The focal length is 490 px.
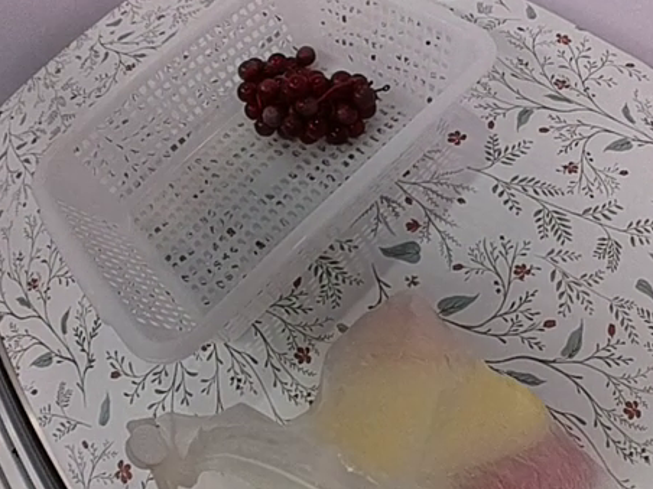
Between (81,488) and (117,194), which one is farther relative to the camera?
(117,194)

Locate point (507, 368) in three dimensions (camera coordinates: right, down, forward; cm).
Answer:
(13.0, 8.9, 33.1)

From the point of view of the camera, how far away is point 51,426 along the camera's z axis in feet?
1.278

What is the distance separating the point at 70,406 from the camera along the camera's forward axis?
0.395 metres

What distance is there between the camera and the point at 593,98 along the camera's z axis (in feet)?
1.386

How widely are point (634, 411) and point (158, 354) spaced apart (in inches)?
12.95

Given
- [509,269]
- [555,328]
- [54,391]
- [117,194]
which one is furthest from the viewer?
[117,194]

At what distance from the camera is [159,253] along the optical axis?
44.0 cm

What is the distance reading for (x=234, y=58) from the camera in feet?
1.546

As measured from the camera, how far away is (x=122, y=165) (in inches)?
17.77

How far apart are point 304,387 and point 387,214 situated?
0.519 ft

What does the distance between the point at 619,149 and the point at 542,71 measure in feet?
0.387

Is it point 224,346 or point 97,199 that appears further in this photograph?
point 97,199

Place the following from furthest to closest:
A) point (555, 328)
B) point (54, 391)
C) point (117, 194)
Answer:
point (117, 194) > point (54, 391) > point (555, 328)

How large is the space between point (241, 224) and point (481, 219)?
0.207 metres

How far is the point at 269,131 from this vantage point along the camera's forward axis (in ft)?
1.473

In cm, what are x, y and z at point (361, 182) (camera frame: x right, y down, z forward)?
(2.2, -3.9, 30.6)

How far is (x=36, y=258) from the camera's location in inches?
19.07

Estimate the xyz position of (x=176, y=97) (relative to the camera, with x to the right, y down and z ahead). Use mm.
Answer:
(-147, -144, 453)

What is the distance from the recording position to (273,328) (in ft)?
1.268

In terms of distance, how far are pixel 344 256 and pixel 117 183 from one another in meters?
0.240

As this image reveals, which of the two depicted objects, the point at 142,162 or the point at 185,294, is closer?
the point at 185,294

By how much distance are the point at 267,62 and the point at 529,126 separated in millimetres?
257
